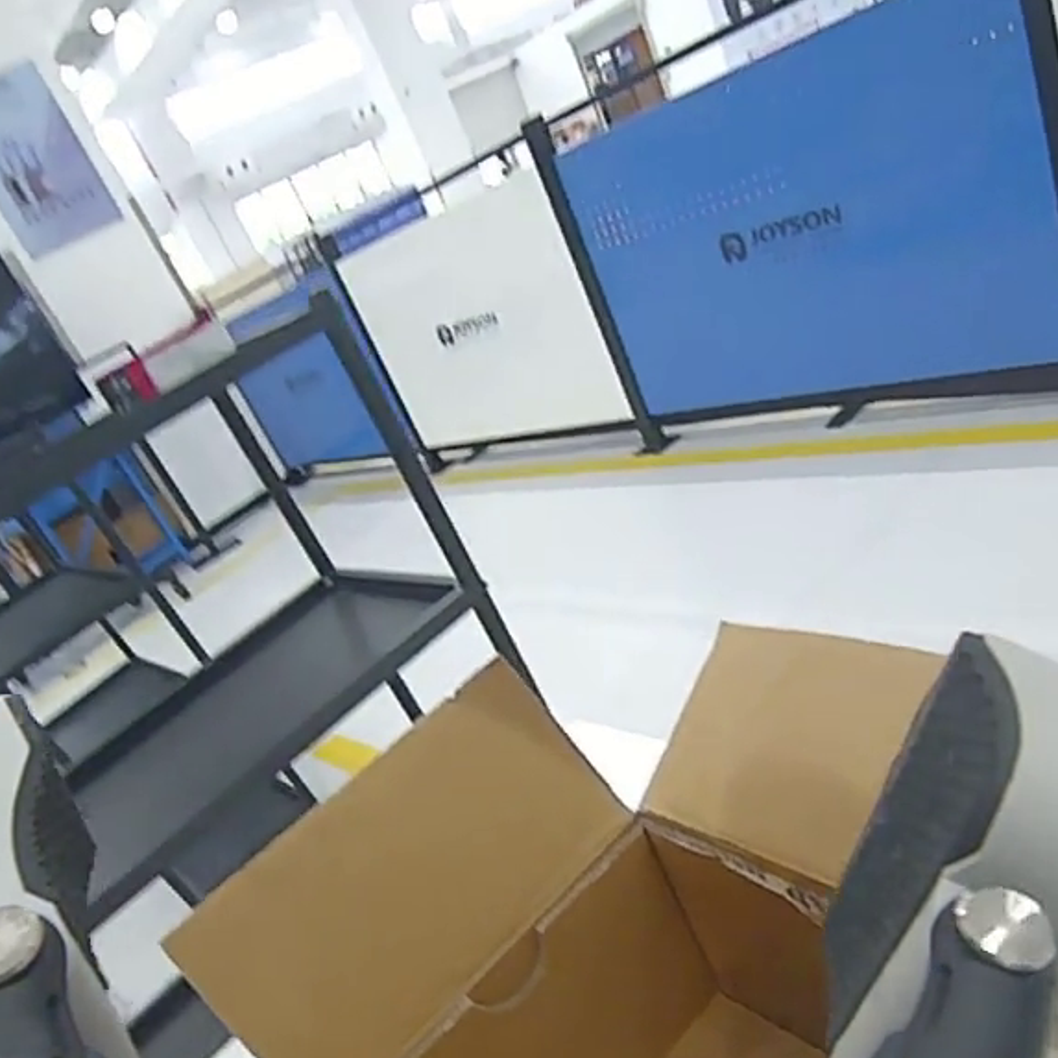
1. the blue panels how wide
1.00 meters
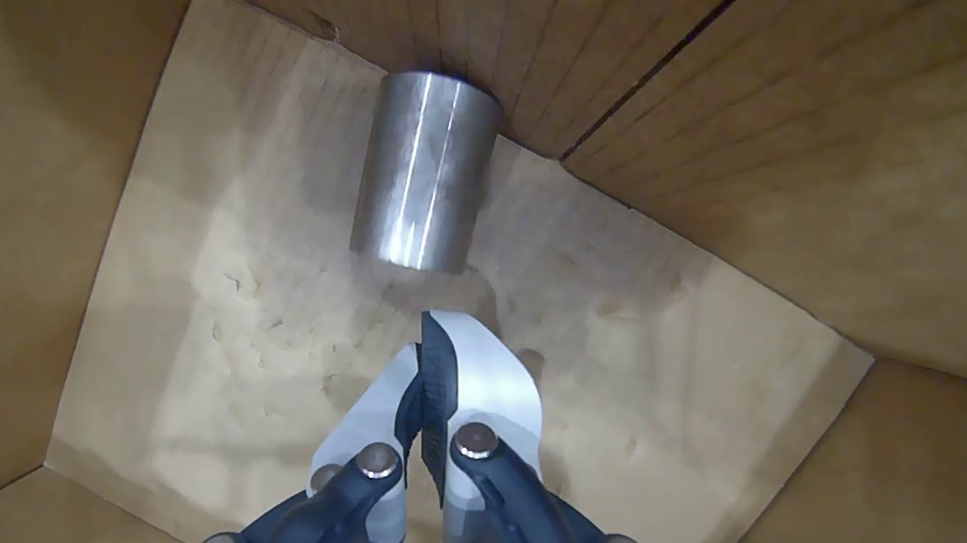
2. the shiny metal cylinder how wide
0.04 meters
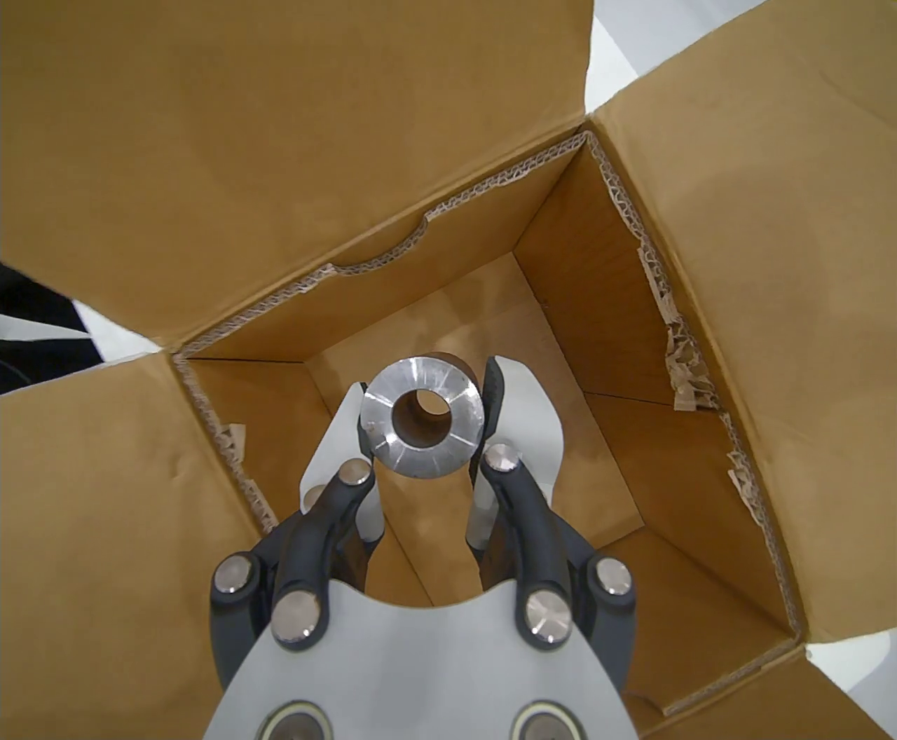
3. the metal bushing how wide
0.04 meters
